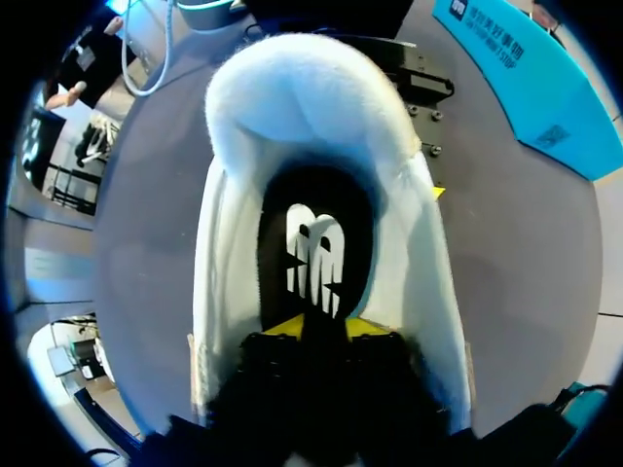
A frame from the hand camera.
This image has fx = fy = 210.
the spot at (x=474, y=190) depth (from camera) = 0.134 meters.
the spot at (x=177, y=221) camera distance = 0.157 meters.
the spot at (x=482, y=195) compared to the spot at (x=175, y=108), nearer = The spot at (x=482, y=195).
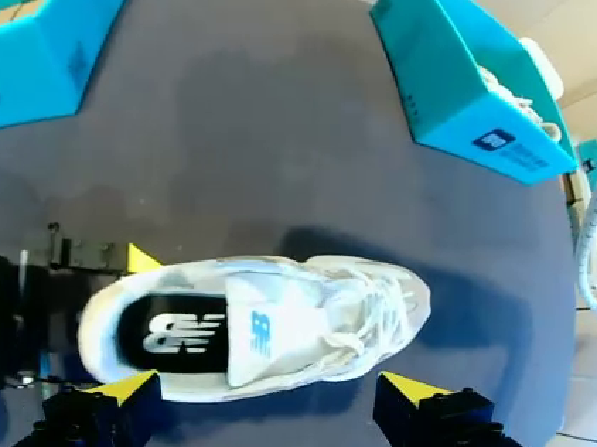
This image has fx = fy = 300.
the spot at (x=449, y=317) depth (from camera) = 0.332 meters.
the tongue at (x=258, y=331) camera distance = 0.147 meters.
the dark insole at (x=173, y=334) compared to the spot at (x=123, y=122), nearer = The dark insole at (x=173, y=334).
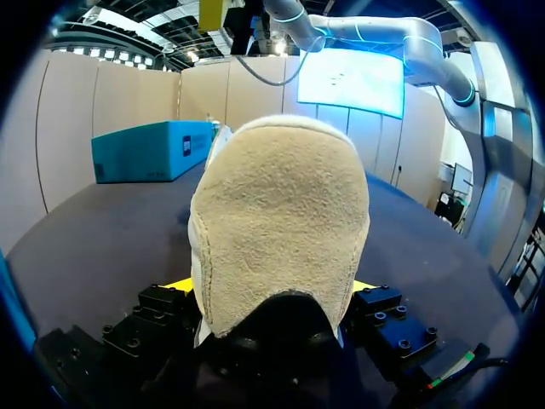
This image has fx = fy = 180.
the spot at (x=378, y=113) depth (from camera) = 1.286 meters.
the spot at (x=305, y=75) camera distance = 1.423 meters.
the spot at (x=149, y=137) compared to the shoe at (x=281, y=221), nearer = The shoe at (x=281, y=221).
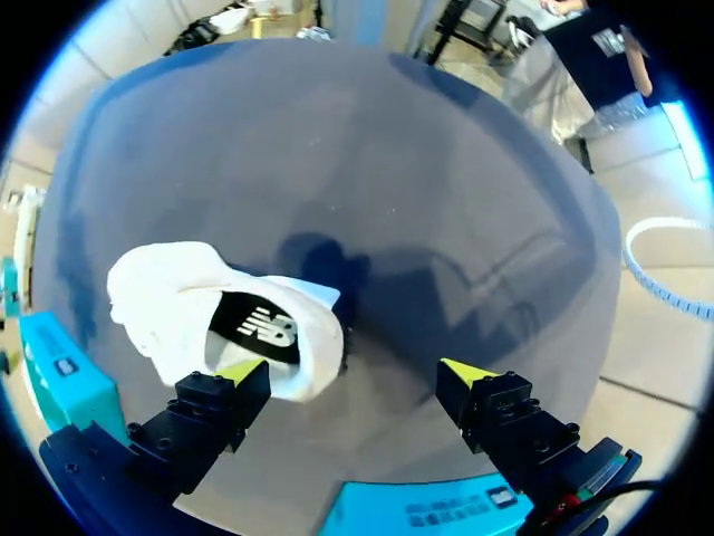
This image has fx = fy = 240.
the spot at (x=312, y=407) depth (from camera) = 0.235 meters.
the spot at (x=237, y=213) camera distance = 0.230 meters.
